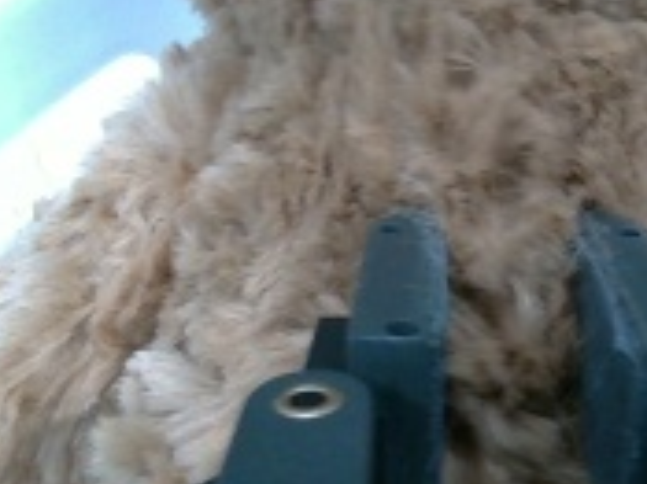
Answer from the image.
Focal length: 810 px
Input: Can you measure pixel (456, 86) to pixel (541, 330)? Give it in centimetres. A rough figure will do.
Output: Roughly 5 centimetres.
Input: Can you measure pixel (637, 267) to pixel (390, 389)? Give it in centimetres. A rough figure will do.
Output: Roughly 3 centimetres.
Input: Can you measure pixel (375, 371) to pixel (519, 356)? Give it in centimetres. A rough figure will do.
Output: Roughly 3 centimetres.
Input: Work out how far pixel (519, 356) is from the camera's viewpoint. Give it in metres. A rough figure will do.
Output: Estimated at 0.10 metres.
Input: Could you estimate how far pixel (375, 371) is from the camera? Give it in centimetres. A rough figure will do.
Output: Somewhere near 8 centimetres.
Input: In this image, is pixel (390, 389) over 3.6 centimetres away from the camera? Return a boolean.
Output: true
